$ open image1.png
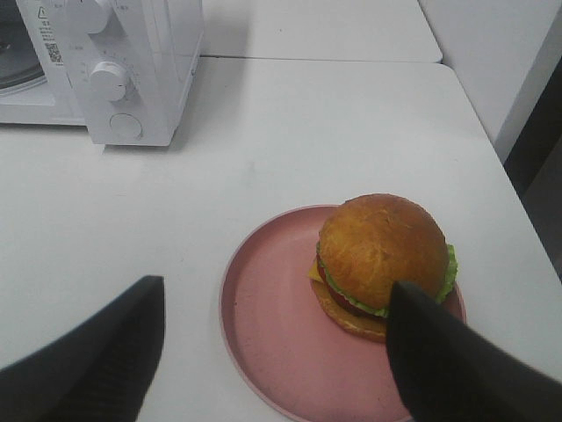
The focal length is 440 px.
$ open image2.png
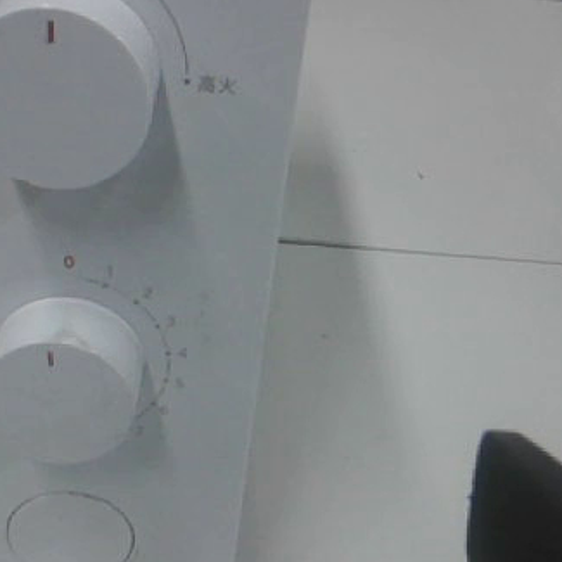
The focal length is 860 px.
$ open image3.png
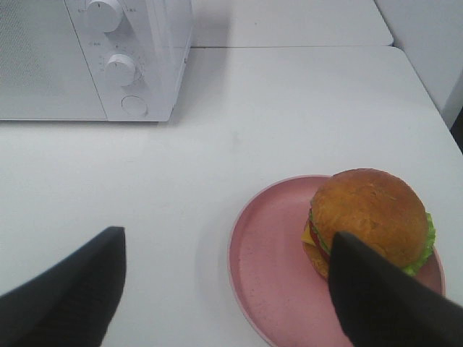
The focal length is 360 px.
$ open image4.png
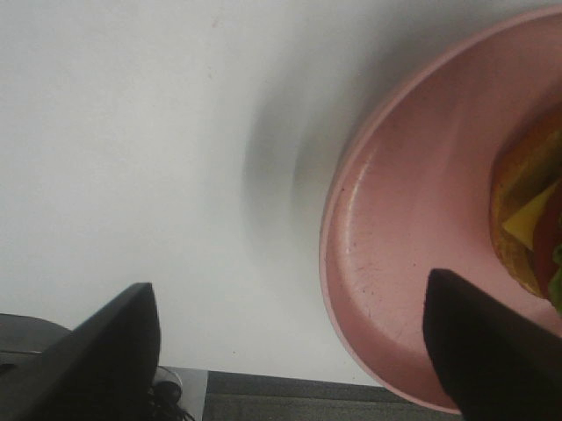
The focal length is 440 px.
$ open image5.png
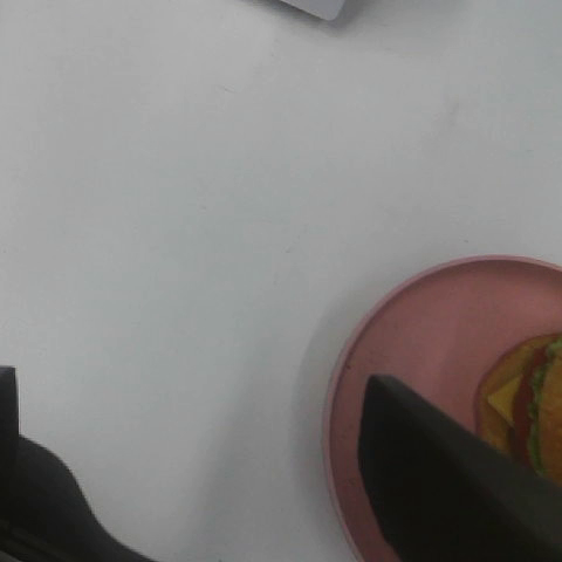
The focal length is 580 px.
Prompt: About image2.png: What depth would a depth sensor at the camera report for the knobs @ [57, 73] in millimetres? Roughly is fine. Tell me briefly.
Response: Somewhere near 159 millimeters.

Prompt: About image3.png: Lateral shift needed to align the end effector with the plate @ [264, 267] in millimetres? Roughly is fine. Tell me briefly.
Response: It's 38 millimeters to the right.

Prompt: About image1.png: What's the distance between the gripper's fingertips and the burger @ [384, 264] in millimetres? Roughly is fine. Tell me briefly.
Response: I estimate 211 millimeters.

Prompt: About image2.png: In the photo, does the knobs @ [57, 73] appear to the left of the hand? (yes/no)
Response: Yes

